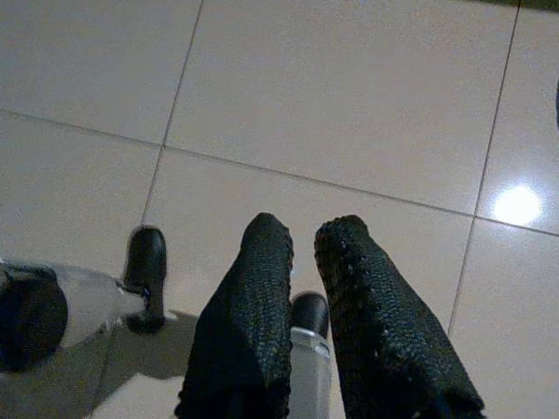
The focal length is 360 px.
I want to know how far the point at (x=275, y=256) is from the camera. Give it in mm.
It's roughly 75 mm from the lens.
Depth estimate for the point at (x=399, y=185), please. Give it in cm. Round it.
That's 67 cm.
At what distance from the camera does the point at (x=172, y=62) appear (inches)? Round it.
Roughly 29 in from the viewpoint.
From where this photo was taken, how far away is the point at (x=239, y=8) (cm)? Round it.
Depth: 73 cm.
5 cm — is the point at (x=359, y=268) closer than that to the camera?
no
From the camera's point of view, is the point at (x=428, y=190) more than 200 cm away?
no
